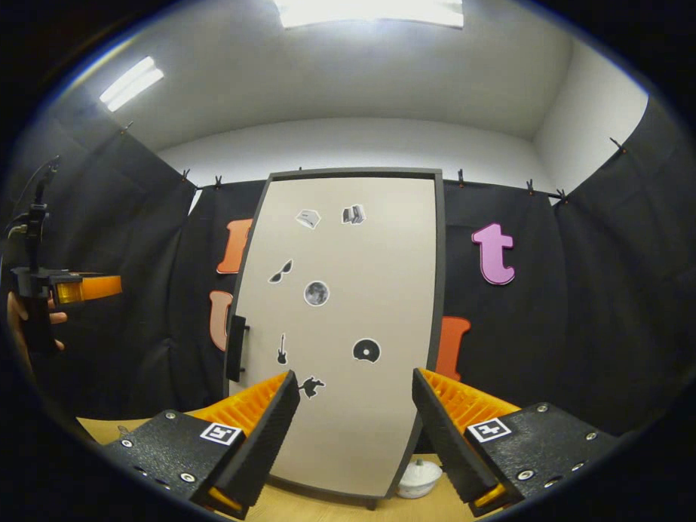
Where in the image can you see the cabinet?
(339,325)

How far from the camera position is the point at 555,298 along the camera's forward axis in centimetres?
76.2

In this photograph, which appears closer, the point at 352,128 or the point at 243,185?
the point at 243,185

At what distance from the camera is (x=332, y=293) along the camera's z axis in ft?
1.435

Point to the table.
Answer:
(320, 514)

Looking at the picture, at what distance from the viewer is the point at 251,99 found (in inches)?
66.25

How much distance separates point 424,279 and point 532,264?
95.8 cm

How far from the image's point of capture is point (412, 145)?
1842 millimetres

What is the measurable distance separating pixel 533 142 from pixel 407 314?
255.3 cm

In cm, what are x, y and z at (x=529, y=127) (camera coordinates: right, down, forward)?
(188.7, -159.3, 159.1)

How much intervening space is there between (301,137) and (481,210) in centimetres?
177.9

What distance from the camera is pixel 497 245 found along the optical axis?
106.3cm

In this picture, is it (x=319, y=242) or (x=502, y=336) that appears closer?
(x=319, y=242)

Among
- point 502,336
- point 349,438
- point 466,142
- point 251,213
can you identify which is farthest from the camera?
point 466,142

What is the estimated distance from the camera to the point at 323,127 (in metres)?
2.023

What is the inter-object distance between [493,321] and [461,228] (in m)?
0.563

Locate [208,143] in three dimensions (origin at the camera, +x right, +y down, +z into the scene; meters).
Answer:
(-1.560, -1.482, 2.051)

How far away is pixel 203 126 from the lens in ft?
6.228

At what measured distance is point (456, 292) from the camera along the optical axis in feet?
3.412
